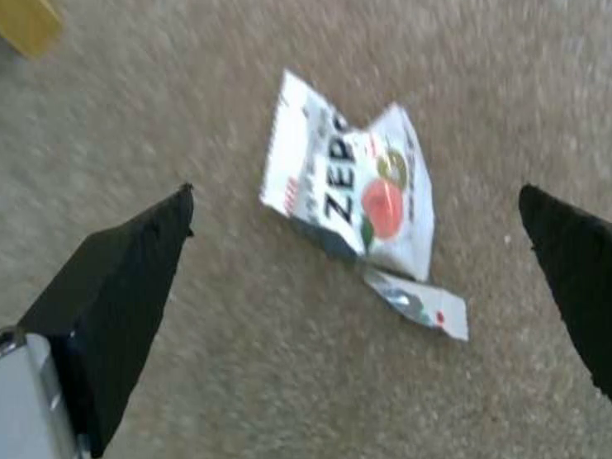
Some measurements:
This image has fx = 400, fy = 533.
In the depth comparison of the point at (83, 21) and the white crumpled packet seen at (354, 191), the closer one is the white crumpled packet seen at (354, 191).
